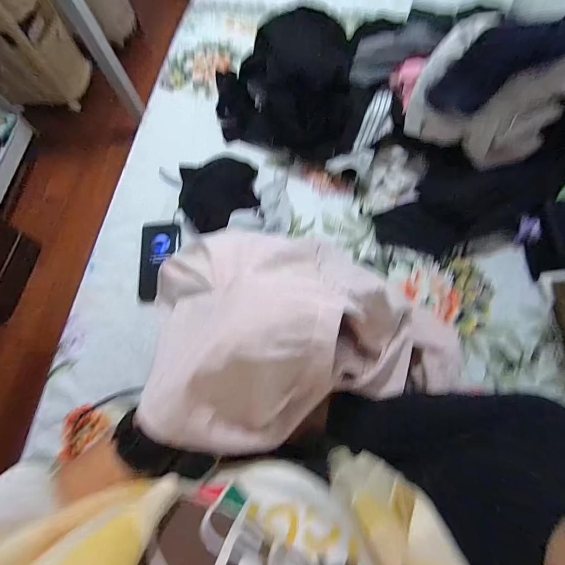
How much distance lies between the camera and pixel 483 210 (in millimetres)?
606

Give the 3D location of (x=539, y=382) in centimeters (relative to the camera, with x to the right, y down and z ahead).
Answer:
(45.8, 17.7, 53.5)

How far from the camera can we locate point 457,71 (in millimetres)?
506

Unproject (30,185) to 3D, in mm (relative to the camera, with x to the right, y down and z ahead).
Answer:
(-1051, -412, 1360)

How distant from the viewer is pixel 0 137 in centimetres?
124.9

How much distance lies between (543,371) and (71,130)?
1.874 meters

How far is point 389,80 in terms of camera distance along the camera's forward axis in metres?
0.686

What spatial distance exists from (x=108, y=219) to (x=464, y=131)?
0.730 m

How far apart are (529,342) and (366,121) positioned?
542 millimetres

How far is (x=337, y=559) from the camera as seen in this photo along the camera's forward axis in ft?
0.788

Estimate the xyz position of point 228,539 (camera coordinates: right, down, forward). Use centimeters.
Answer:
(-3.6, 17.8, 23.0)

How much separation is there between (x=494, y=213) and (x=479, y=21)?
333mm

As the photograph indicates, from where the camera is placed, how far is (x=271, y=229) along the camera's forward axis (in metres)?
0.632

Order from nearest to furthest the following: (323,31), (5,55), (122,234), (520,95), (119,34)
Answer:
(520,95) → (122,234) → (323,31) → (5,55) → (119,34)

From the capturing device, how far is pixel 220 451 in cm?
33.1

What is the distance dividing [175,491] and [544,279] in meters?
0.696

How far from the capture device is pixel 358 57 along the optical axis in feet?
2.385

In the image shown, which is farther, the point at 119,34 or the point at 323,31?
the point at 119,34

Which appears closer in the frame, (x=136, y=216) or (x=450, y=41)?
(x=450, y=41)

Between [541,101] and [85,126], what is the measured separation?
1711 millimetres

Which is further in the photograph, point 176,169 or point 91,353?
point 176,169

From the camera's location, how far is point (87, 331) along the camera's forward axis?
59.7 centimetres

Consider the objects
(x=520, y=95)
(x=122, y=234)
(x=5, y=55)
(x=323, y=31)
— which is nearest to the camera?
(x=520, y=95)
